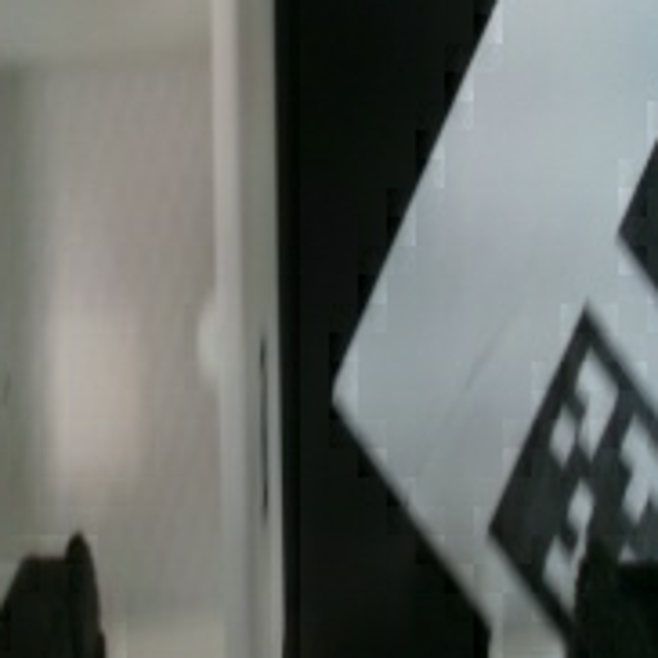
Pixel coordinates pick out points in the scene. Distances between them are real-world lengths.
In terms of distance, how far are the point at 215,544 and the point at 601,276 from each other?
127mm

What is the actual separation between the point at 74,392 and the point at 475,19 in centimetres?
13.7

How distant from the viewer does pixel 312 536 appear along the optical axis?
17.9cm

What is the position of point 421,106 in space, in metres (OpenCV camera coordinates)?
(0.028, -0.038, 0.174)

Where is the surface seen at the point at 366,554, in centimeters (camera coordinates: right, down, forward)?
(1.2, 4.0, 18.0)

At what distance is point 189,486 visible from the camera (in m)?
0.174

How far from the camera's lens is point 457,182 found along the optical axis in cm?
17.5

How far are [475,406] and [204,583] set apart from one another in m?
0.089

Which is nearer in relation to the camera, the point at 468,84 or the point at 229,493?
the point at 229,493

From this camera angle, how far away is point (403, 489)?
179 mm

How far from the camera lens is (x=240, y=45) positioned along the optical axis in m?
0.086

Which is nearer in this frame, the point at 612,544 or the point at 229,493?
the point at 229,493

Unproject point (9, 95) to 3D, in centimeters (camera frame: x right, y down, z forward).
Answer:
(-9.6, -3.9, 16.7)

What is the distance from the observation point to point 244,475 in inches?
3.41

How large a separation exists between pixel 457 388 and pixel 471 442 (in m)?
0.010

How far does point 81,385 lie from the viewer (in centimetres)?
17.2

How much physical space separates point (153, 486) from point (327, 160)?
0.077 m

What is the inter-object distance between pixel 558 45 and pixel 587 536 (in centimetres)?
8.5

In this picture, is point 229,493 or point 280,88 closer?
point 229,493

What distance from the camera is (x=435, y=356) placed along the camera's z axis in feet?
0.583

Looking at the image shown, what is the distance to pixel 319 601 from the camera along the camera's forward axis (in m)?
0.180
